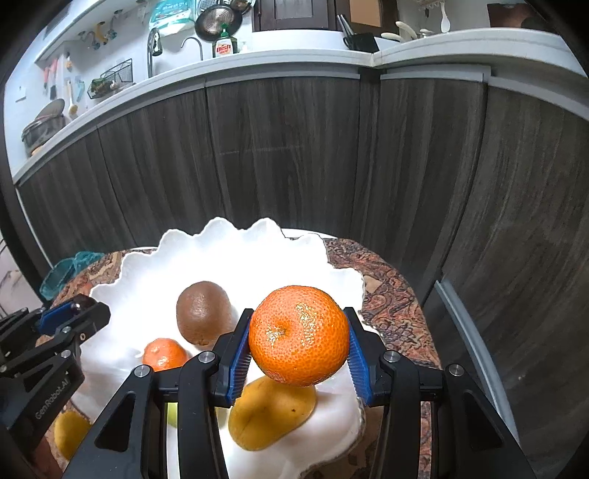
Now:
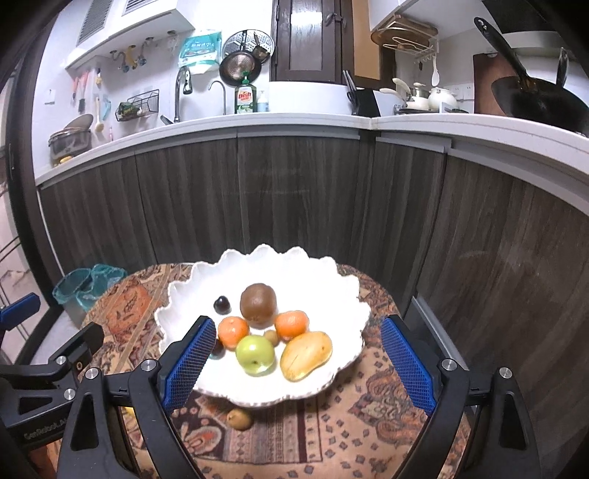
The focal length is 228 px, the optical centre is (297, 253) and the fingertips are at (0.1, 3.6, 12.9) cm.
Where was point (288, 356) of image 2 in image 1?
[238, 418]
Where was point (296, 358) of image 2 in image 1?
[250, 421]
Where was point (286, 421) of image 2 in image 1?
out of view
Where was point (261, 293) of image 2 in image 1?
[204, 298]
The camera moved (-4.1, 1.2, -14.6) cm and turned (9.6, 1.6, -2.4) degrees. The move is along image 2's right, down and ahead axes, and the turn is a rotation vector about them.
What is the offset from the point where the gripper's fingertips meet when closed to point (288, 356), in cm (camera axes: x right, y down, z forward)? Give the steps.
Match in image 1: (238, 418)
Lens distortion: too large to triangulate
Depth ≈ 24.7 cm
Right of the camera ≈ -1.1 cm
Down from the camera ≈ 12.1 cm
From the fingertips = (right, down, depth) - fingertips = (-1.1, 12.1, 24.7) - (0.1, 3.6, 12.9) = (-1.2, 8.5, 11.8) cm
Between the fingers? no
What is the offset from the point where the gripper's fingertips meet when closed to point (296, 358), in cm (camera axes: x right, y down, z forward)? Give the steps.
Match in image 1: (250, 421)
Lens distortion: too large to triangulate
Depth ≈ 24.2 cm
Right of the camera ≈ -0.2 cm
Down from the camera ≈ 12.1 cm
From the fingertips = (right, down, depth) - fingertips = (-0.2, 12.1, 24.2) - (0.1, 3.6, 12.9) = (-0.3, 8.5, 11.3) cm
Between the fingers? no
